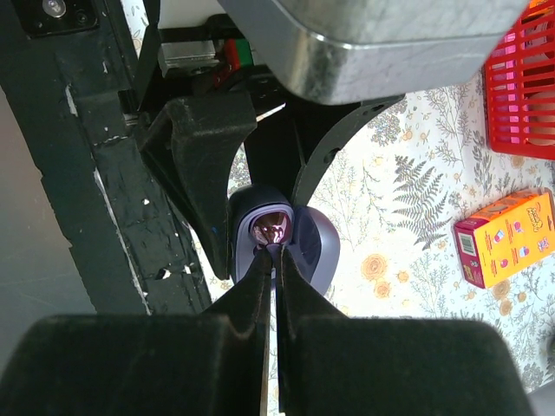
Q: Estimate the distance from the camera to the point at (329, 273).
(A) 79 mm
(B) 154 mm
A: B
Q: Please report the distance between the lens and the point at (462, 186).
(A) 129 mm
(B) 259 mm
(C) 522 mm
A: C
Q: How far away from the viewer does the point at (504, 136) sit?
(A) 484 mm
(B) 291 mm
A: A
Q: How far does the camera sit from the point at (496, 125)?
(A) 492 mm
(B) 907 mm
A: A
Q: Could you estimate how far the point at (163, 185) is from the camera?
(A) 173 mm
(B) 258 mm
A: A
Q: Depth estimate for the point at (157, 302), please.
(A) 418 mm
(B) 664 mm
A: A
